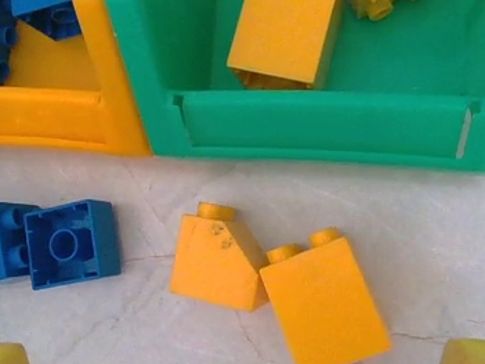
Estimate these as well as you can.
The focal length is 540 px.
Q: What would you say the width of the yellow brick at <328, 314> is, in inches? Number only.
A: 1.2
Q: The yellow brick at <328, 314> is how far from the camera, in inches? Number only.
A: 7.0
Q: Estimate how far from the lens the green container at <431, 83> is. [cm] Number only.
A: 20.3
